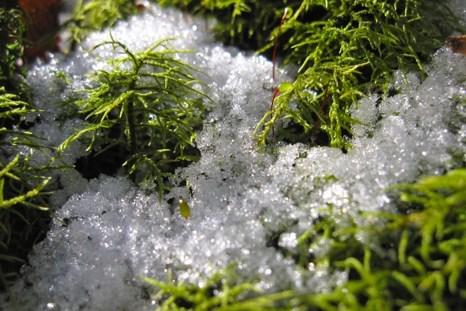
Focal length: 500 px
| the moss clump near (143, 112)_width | 33 mm |
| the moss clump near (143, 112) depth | 121 mm |
